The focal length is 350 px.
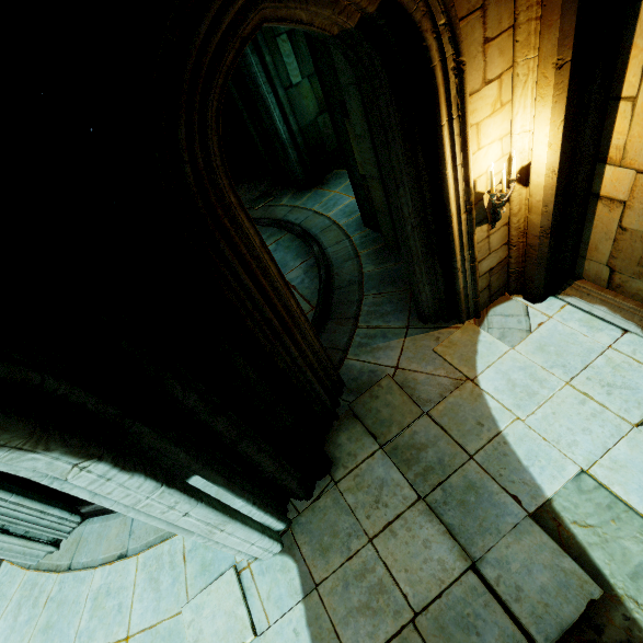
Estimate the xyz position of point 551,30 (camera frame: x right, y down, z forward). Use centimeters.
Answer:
(206, -261, 311)

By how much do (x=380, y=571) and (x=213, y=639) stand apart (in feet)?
6.86

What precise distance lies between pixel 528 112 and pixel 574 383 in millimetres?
3322

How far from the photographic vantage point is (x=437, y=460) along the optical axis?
15.0 ft

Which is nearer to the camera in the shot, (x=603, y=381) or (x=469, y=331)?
(x=603, y=381)

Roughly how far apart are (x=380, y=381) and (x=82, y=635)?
17.2 ft

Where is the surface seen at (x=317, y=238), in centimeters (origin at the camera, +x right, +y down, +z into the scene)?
(-11, -215, 897)

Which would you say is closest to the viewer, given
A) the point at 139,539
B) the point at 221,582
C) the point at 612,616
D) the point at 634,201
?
the point at 612,616

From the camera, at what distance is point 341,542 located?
4333 millimetres

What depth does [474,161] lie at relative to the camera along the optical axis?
4.01 m

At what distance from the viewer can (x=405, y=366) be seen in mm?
5626

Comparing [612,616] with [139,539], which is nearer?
[612,616]

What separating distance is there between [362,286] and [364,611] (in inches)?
202

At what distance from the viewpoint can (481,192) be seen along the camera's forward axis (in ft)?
14.2

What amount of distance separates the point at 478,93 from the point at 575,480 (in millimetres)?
4295

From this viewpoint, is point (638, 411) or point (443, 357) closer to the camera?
point (638, 411)

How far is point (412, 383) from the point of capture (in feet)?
17.7

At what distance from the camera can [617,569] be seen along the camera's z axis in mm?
3440

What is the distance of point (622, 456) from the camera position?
12.9 feet

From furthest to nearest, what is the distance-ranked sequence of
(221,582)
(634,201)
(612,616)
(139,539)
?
(139,539)
(221,582)
(634,201)
(612,616)

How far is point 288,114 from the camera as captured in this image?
9554 millimetres

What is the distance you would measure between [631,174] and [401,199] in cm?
246

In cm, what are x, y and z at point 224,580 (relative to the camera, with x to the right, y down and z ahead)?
(-122, 324, 445)
